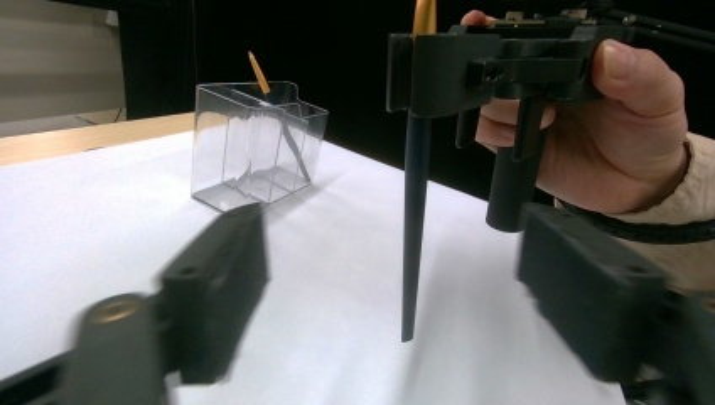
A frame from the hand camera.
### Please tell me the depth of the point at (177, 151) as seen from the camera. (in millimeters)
406mm

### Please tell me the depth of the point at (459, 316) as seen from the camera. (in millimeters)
279mm

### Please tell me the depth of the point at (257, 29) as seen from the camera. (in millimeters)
1077mm

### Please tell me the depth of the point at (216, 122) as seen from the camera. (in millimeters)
290mm

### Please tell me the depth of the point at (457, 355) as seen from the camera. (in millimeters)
244mm

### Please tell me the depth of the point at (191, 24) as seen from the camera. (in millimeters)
1208mm

